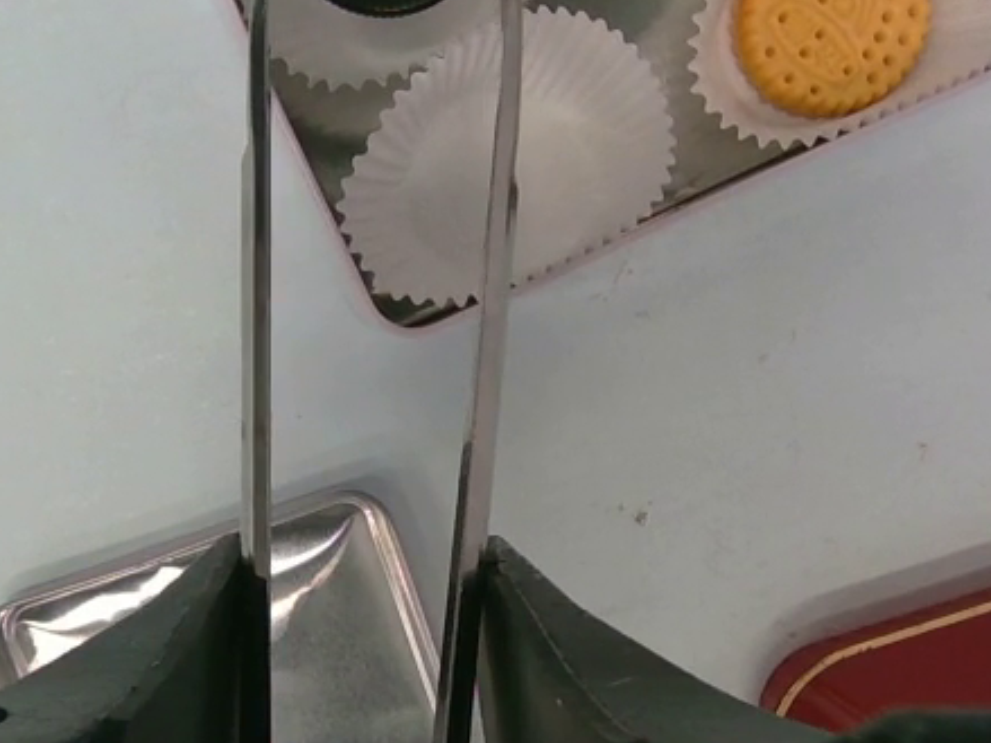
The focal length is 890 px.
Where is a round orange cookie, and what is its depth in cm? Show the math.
Location: (834, 12)
Edge pixels: (737, 16), (928, 16)
Size in pixels = 928 - 737 = 191 px
True size ≈ 4.8 cm
Depth = focal length · true size / size in pixels = 890 · 4.8 / 191 = 22.4 cm
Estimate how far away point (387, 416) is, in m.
0.247
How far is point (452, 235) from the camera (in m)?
0.224
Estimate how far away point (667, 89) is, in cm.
21.9
